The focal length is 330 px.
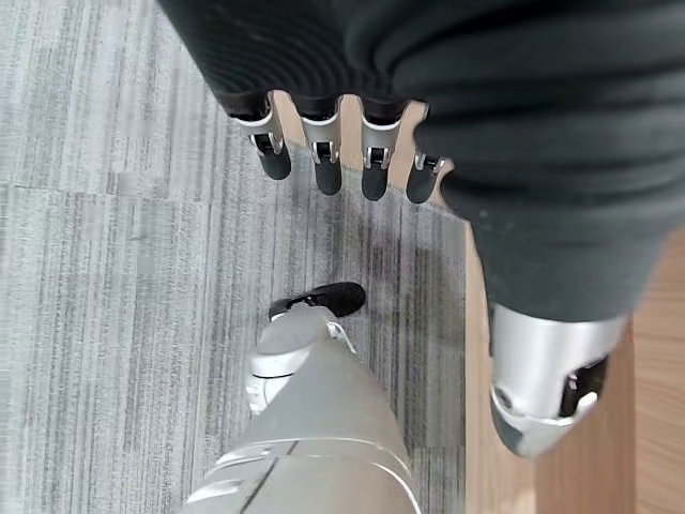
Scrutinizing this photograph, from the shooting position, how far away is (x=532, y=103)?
0.049 meters

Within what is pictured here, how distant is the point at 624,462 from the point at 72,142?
118.4 centimetres

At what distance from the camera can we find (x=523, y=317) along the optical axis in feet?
0.226

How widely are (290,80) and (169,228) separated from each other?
0.601 m

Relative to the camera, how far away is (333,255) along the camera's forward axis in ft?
2.151

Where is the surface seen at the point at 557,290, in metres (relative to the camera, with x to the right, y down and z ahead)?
(0.038, 0.003, 0.062)

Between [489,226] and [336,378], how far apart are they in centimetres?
18.7

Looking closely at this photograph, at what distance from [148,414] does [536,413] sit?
64.9 cm

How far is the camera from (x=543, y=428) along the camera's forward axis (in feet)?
0.263

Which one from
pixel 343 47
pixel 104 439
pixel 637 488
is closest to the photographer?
pixel 343 47

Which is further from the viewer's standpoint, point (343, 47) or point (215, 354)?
point (215, 354)

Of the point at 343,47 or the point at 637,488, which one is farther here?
the point at 637,488

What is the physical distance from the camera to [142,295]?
0.577m

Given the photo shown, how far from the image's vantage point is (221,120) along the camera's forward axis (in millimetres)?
631

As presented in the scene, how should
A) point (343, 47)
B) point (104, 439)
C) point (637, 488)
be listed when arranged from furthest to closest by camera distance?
point (637, 488)
point (104, 439)
point (343, 47)

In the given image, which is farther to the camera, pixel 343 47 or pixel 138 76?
pixel 138 76

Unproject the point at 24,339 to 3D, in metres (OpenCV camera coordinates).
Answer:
(-0.520, 0.100, 0.532)

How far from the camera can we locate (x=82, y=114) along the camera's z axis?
57.9cm

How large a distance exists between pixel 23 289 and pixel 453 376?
0.774 m

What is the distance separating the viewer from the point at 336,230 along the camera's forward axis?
0.661m

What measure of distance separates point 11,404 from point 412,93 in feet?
2.453

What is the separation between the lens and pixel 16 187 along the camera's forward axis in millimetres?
547

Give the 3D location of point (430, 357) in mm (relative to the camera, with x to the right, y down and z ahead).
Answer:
(162, 163, 683)
